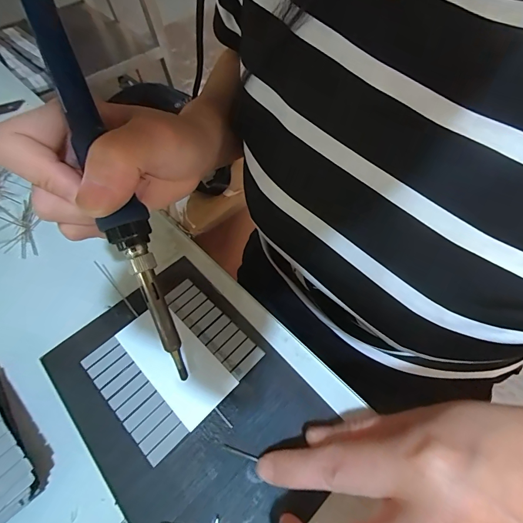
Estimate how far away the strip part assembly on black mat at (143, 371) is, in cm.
21.0
